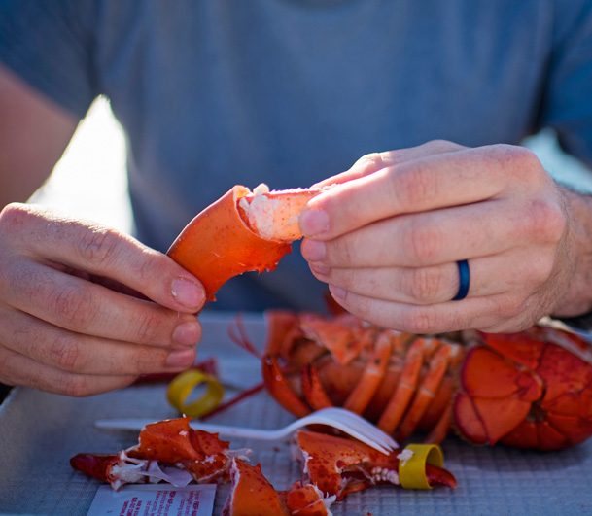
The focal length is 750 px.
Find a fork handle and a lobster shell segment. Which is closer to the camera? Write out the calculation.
Fork handle: pixel (195, 426), depth ~ 41.2 cm
Lobster shell segment: pixel (163, 457), depth ~ 37.3 cm
Compare the depths: 37.3 < 41.2
Answer: lobster shell segment
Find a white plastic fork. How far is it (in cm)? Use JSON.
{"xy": [258, 433], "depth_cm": 40.8}
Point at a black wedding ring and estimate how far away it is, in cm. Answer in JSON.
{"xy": [463, 280], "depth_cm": 34.2}
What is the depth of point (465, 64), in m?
0.561
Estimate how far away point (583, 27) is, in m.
0.539
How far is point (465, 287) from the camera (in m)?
0.345
